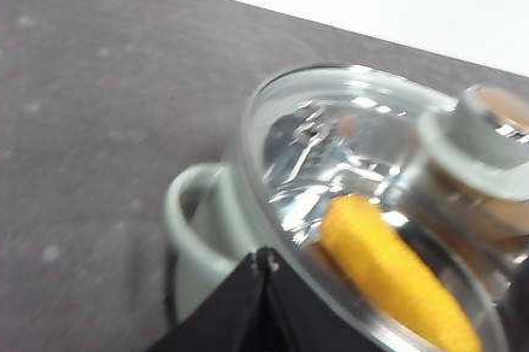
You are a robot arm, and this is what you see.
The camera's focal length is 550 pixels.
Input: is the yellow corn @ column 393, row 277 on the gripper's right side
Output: Yep.
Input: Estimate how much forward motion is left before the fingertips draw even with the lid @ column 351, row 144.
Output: 25 cm.
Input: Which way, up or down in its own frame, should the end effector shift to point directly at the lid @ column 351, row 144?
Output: Down.
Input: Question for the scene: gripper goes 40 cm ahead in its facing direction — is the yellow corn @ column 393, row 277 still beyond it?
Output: Nope.
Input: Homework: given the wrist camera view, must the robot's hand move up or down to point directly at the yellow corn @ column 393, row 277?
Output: Down.
